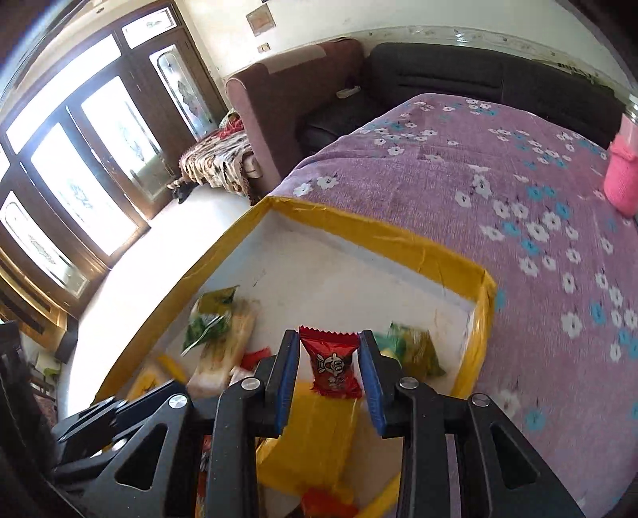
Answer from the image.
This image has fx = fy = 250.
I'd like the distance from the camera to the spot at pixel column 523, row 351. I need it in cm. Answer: 12.9 centimetres.
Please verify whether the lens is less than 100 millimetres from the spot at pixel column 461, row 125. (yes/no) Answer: No.
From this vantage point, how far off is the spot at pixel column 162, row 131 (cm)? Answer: 194.7 centimetres.
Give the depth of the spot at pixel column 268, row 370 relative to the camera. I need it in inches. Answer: 3.5 inches.
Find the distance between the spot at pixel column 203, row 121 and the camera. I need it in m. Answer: 2.313 metres.
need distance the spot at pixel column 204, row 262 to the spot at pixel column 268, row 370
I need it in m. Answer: 0.161 metres.
